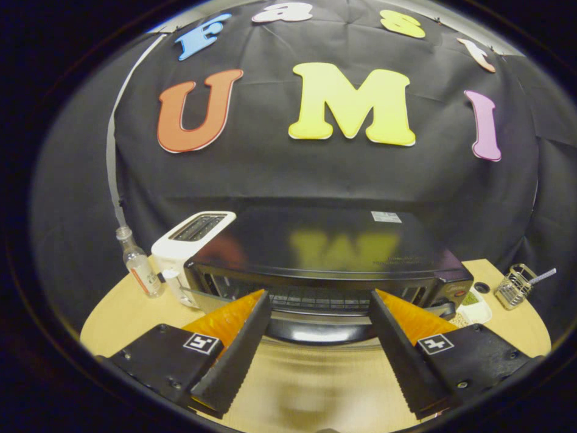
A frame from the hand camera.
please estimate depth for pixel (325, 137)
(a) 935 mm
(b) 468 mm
(b)

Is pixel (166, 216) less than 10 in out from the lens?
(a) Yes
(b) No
(b)

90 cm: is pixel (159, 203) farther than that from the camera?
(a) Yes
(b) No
(b)

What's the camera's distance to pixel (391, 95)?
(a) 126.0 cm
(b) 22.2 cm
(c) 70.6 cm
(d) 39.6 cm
(d)

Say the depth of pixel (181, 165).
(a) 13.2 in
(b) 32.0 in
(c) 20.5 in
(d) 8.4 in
(c)

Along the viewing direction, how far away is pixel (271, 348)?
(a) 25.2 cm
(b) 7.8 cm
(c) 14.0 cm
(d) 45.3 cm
(a)

